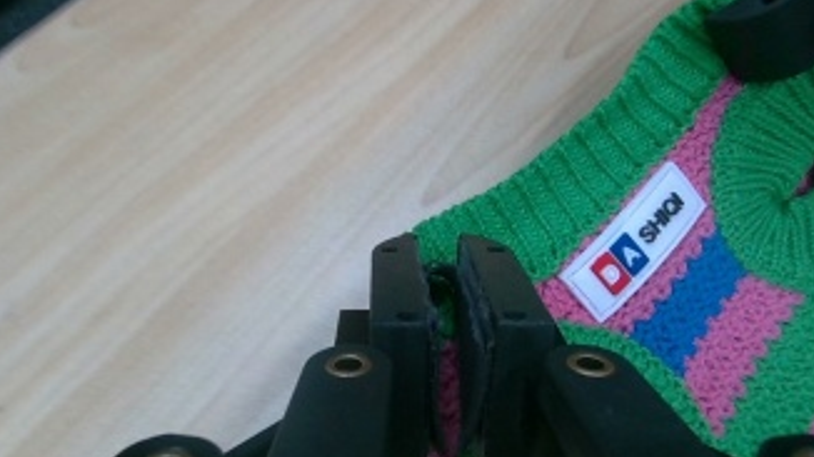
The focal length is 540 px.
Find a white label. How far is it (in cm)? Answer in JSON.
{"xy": [617, 263], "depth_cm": 12.2}
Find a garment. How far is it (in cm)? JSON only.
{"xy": [767, 330], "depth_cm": 12.1}
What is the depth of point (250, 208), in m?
0.175
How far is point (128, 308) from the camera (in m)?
0.164
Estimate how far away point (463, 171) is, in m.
0.173
